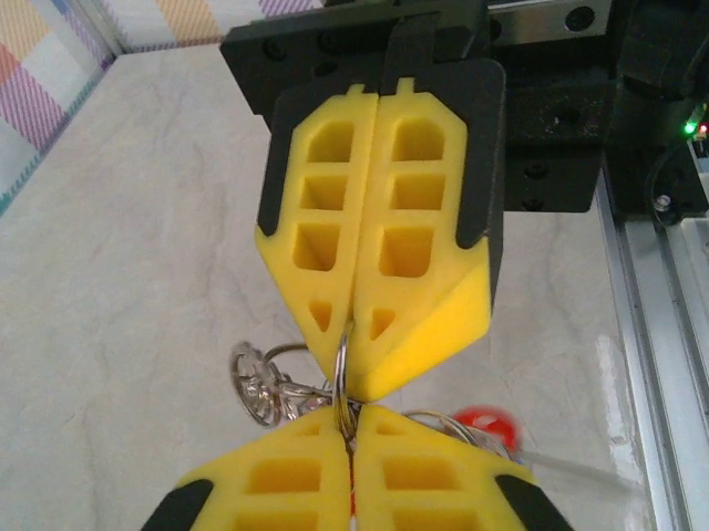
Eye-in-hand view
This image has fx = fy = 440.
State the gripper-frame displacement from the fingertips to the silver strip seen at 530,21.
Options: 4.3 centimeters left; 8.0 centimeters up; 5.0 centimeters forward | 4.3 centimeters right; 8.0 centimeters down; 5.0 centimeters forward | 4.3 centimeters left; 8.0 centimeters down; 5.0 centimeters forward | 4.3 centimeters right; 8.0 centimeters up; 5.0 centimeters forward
4.3 centimeters right; 8.0 centimeters up; 5.0 centimeters forward
